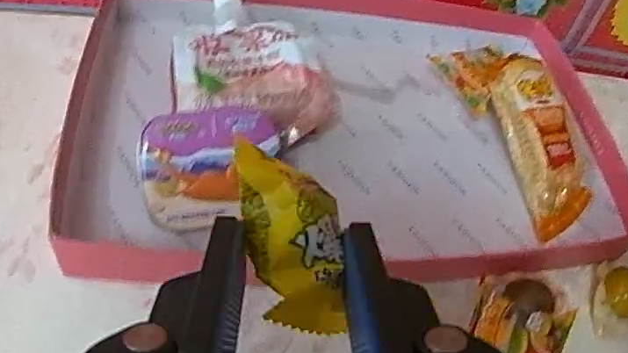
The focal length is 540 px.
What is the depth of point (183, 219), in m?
0.207
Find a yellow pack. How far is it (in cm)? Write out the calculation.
Pixel: (288, 232)
Edges: (283, 162), (306, 333)
Size in the image = √((306 − 283)² + (333 − 162)²) = 173 px
Physical size ≈ 3.9 cm
Distance = focal length × physical size / size in the image = 540 × 3.9 / 173 = 12.2 cm
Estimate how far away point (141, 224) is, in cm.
21.6
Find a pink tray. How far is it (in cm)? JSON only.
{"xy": [99, 113], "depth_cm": 25.1}
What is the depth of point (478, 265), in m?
0.207
